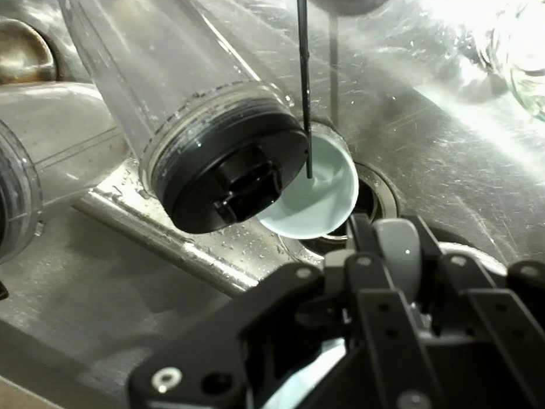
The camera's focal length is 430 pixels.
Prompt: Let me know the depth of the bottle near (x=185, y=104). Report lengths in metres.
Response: About 0.232 meters

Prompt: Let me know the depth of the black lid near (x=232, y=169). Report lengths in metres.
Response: About 0.225 meters

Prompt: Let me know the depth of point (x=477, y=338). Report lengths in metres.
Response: About 0.095 meters

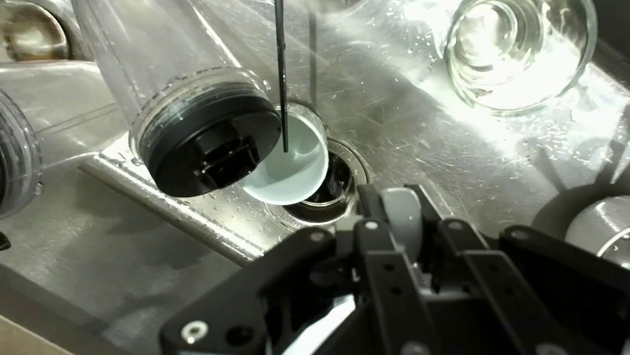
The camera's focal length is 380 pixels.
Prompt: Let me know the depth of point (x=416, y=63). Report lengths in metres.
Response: About 0.358 meters

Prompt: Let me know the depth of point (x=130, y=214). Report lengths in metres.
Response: About 0.408 meters

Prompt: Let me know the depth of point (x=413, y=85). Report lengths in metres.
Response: About 0.366 meters

